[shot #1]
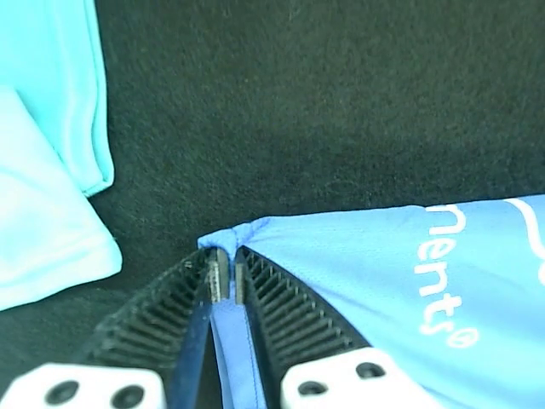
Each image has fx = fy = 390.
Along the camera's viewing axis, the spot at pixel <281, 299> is 0.103 m out.
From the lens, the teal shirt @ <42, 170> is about 0.150 m away.
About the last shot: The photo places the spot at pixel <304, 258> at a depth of 0.159 m.
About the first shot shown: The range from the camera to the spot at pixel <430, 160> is 0.156 m.
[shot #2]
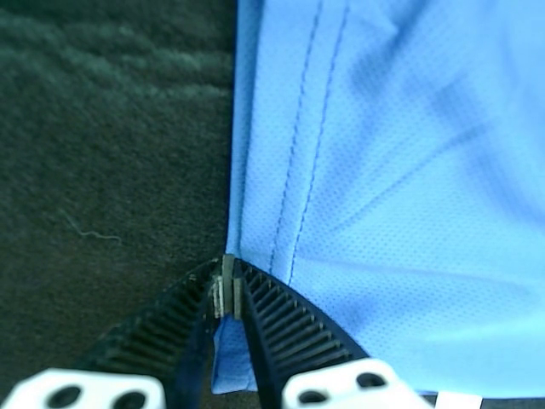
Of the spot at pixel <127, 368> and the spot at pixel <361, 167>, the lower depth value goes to the spot at pixel <127, 368>.
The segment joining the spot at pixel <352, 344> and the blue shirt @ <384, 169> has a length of 0.045 m.
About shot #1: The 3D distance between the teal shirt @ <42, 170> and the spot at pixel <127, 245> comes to 0.044 m.
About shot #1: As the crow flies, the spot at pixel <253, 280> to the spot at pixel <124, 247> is 0.080 m.
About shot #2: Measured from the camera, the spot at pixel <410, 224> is 0.111 m away.
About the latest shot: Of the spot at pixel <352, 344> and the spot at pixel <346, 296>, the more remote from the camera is the spot at pixel <346, 296>.
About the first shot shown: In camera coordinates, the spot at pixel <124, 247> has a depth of 0.169 m.
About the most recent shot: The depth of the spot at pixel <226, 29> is 0.090 m.
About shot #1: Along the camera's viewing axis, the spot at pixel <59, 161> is 0.152 m out.
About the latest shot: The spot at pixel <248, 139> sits 0.100 m from the camera.
